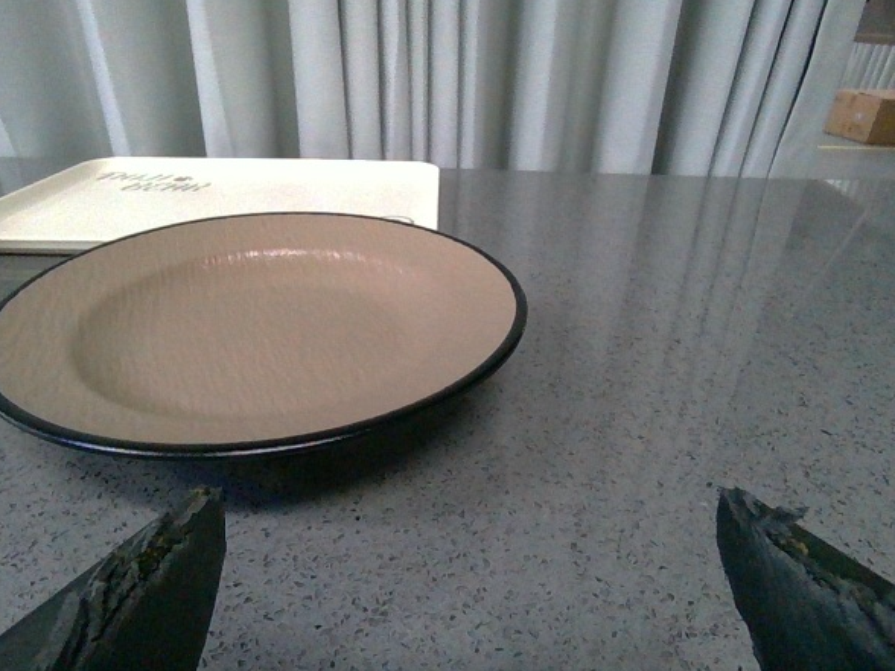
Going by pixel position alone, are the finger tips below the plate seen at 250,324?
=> yes
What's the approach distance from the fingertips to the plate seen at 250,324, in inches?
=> 7.9 in
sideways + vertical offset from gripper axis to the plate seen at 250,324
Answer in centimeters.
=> left by 8.8 cm, down by 6.4 cm
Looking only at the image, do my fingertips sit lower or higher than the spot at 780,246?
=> lower
